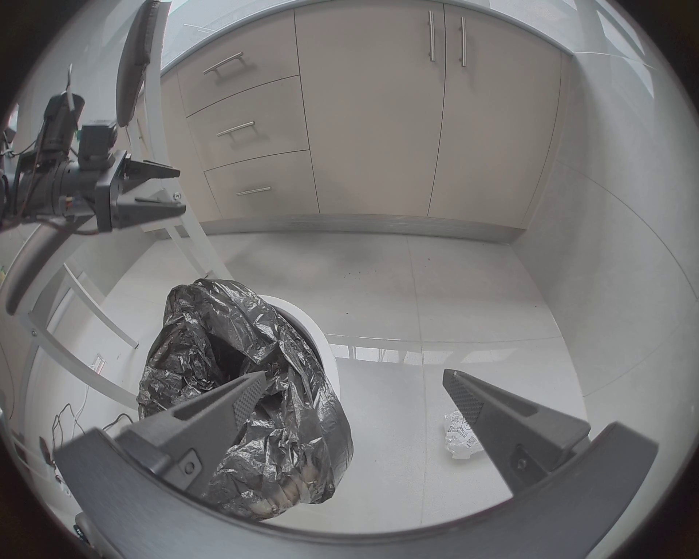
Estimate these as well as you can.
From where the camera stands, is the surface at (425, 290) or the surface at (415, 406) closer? The surface at (415, 406) is closest.
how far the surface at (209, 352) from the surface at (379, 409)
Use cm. approx 31.7 cm
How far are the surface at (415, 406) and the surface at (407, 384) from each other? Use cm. About 5.0 cm, straight-line.
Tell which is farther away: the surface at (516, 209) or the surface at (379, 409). The surface at (516, 209), it's more distant.
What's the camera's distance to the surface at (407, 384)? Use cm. The camera is 35.6 cm from the surface at (407, 384).
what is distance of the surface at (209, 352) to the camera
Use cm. That's 18.5 cm.
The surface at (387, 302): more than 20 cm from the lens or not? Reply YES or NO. YES.
